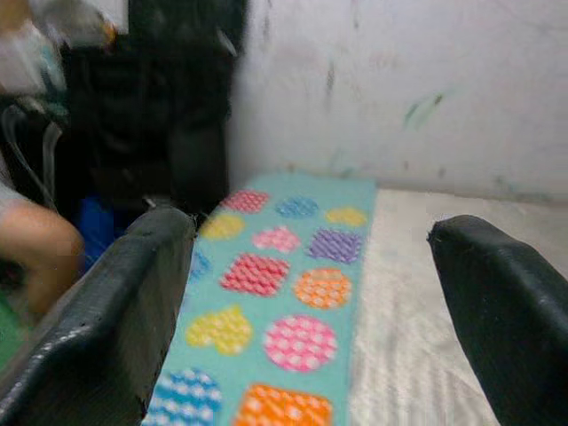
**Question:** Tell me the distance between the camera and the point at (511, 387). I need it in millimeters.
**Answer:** 69

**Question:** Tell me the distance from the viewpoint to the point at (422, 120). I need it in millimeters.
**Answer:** 1153

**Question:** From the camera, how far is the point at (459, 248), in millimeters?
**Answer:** 87

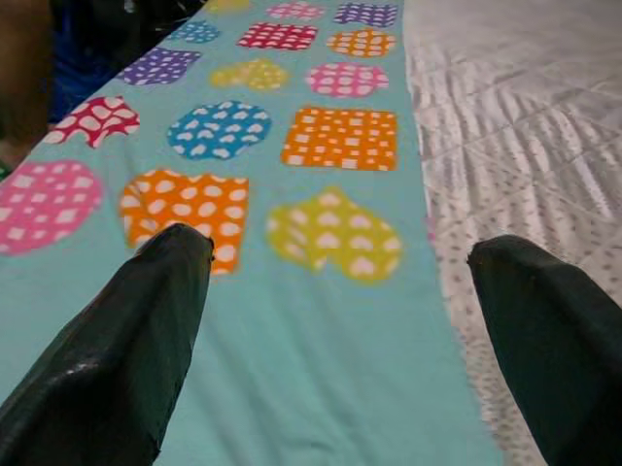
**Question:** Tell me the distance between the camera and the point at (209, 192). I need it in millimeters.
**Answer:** 412

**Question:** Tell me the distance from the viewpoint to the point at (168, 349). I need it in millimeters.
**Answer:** 73

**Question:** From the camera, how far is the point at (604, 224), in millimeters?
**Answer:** 387

